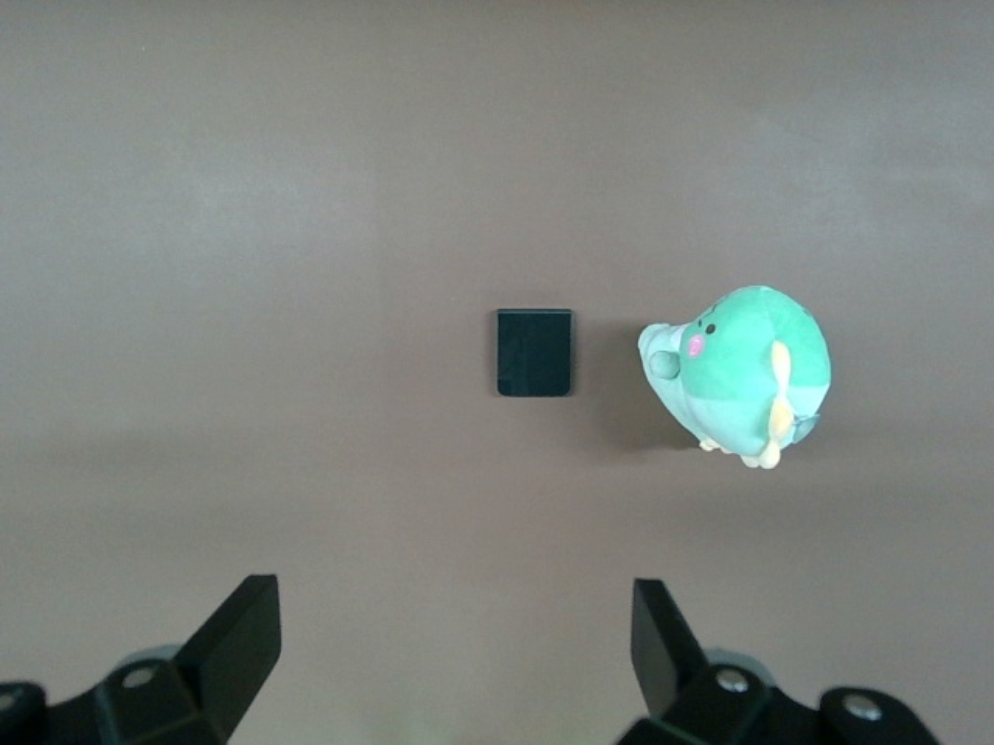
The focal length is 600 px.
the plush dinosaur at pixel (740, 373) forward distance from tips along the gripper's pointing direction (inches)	10.1
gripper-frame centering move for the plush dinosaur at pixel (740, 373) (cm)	right by 17.9, up by 3.1
